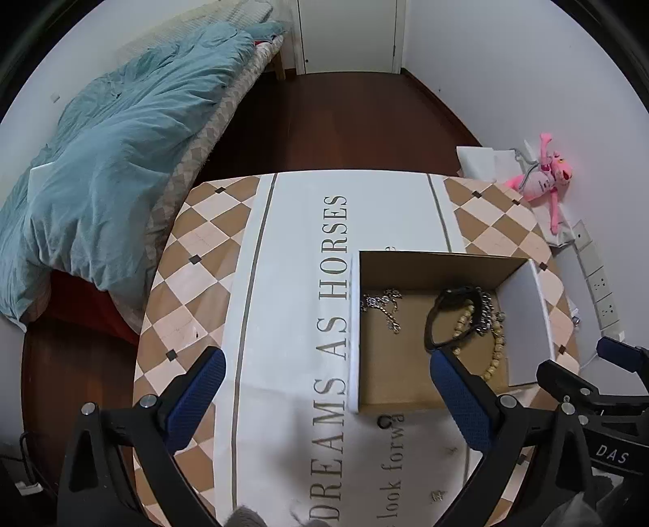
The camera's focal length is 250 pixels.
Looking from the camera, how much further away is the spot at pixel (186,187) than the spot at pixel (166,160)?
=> Around 0.07 m, I think.
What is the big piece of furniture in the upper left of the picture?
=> A bed
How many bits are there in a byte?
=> Eight bits
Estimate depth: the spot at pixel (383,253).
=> It's 0.19 m away.
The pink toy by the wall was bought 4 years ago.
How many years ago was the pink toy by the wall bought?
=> It was bought 4 years ago.
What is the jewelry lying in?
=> An open box
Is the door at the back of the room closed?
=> Yes, the door at the back is closed.
